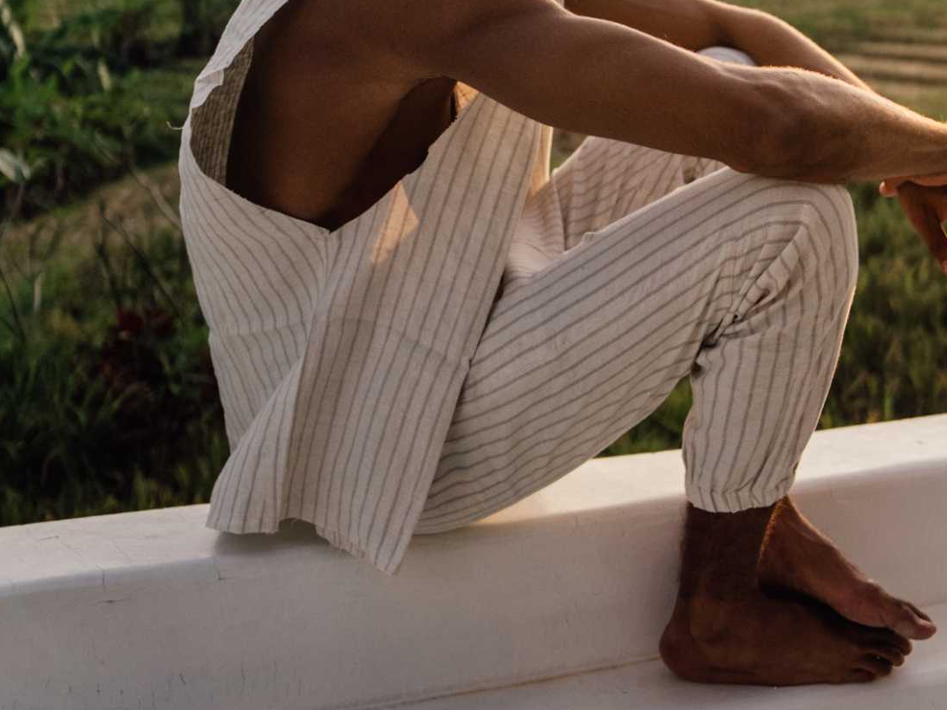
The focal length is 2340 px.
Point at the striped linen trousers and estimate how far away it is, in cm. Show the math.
Pixel: (655, 326)
Edges: (417, 522), (851, 202)
Size in pixels = √((851 - 417)² + (522 - 202)²) = 539 px
Real size ≈ 49.6 cm
Depth = focal length × real size / size in pixels = 2340 × 49.6 / 539 = 215.3 cm
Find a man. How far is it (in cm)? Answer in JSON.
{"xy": [507, 261], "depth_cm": 228.1}
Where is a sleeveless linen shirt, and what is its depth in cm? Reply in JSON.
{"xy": [360, 282], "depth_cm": 217.2}
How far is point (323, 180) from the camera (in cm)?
219.6
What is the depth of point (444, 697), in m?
2.188
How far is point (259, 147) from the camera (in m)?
2.186
